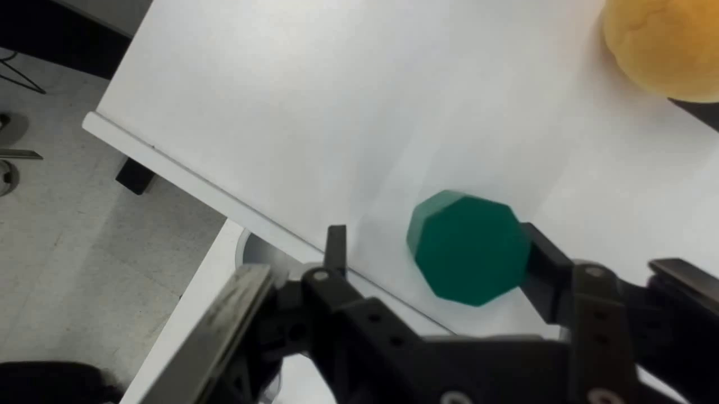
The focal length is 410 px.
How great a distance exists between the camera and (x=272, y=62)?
184 mm

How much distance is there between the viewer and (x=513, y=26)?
177 millimetres

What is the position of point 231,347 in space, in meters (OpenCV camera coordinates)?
(-0.028, 0.032, 0.090)

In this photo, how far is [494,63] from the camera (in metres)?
0.179

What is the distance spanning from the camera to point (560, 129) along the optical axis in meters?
0.181

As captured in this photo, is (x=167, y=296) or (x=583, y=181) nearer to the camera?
(x=583, y=181)

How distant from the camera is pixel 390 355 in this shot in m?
0.082

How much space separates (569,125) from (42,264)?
1289 mm

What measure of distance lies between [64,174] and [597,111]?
3.979 feet

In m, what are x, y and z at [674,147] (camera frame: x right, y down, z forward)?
(0.136, -0.024, 0.179)

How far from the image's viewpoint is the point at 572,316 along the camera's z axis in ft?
0.311

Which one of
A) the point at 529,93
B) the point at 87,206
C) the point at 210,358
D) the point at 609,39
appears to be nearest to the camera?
the point at 210,358

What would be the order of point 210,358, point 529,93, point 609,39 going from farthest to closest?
point 529,93
point 609,39
point 210,358

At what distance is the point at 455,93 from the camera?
181 millimetres

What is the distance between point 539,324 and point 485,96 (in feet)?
0.355

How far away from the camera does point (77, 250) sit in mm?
1057

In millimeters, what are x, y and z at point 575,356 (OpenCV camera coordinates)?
(41, 30, 79)

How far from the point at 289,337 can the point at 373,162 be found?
9.4 centimetres

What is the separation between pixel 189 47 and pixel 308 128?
0.211 feet

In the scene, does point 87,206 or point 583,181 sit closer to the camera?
point 583,181

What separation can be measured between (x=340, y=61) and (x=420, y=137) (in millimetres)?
49

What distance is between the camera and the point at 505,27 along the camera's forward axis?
0.580 ft

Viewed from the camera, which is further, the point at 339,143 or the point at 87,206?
the point at 87,206
